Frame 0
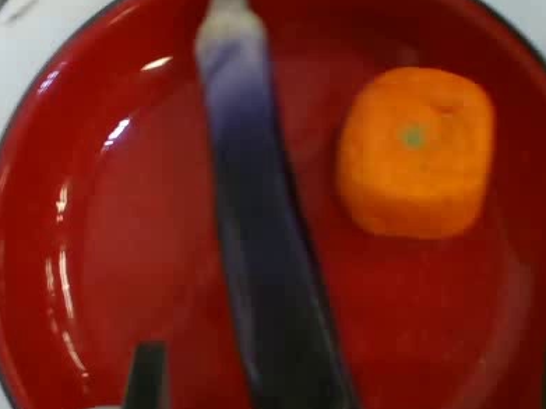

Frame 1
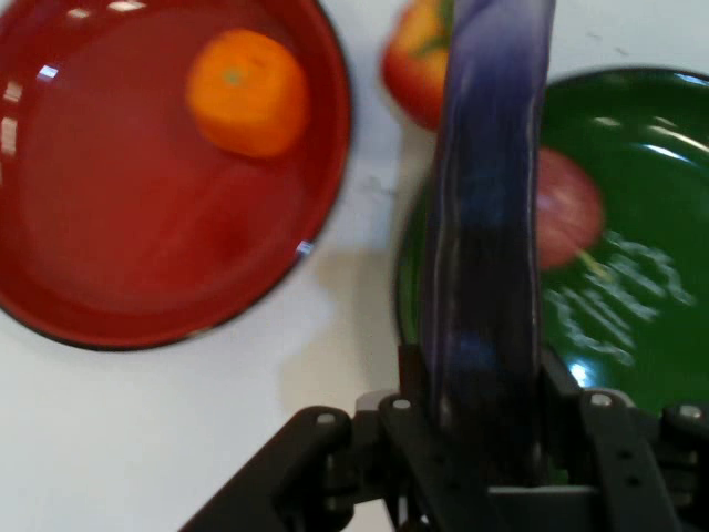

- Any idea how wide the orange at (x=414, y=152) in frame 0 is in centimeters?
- around 5.6 cm
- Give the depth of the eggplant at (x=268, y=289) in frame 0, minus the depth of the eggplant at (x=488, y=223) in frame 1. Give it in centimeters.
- 15.0 cm
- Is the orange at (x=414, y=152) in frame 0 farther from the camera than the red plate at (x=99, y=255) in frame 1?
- nope
